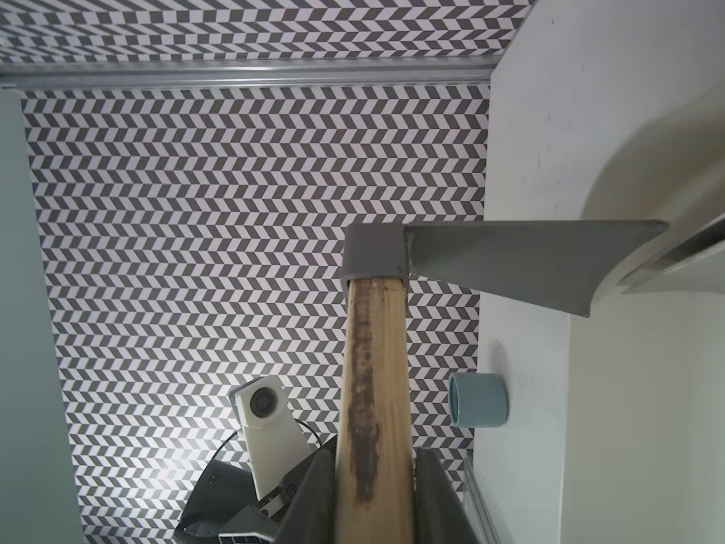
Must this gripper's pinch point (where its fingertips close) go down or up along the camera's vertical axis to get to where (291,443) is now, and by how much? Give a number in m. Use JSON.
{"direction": "down", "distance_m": 0.081}

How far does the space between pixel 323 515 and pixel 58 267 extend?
0.86 metres

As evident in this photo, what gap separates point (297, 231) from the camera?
60.4 cm

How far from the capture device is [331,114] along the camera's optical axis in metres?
0.58

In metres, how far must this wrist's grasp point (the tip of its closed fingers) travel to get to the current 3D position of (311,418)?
0.61

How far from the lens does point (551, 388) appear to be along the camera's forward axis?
309 millimetres

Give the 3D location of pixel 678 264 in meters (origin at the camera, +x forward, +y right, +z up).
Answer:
(0.138, 0.138, 0.003)

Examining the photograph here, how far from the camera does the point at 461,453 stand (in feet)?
2.03

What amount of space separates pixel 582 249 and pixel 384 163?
483 mm

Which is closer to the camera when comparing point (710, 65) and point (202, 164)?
point (710, 65)

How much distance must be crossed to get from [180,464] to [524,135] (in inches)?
35.04

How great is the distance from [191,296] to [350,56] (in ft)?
1.73

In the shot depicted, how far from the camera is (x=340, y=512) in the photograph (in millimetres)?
65

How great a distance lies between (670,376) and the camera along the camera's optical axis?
0.16 m

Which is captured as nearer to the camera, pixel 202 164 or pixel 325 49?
pixel 325 49

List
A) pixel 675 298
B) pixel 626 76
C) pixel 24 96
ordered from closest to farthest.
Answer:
pixel 675 298
pixel 626 76
pixel 24 96

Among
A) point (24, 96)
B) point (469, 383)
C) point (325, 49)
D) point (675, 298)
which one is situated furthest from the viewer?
point (24, 96)

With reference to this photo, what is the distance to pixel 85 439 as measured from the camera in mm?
680

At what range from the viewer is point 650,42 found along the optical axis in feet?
0.69

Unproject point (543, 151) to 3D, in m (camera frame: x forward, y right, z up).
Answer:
(0.334, 0.191, 0.119)

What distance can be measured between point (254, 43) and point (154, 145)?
274mm

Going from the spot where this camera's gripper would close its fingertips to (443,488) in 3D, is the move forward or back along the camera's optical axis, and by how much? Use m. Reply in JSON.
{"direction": "back", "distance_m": 0.029}

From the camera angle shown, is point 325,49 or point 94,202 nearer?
point 325,49

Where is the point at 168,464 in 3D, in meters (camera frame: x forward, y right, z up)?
(0.676, -0.451, -0.417)

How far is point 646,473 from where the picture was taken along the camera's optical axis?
0.17 meters

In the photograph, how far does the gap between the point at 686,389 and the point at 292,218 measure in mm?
556

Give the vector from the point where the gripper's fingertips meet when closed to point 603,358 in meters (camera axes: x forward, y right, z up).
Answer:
(0.069, 0.129, 0.011)
